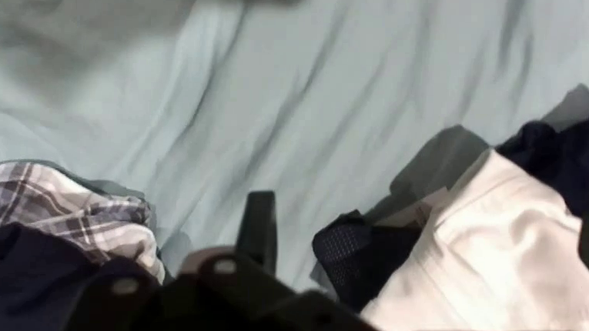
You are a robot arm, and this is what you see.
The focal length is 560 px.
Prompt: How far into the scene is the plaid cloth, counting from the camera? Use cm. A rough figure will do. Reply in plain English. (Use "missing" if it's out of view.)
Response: Looks like 43cm.

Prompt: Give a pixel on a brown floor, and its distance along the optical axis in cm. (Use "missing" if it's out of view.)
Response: missing

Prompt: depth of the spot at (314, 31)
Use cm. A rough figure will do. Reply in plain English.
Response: About 47cm.

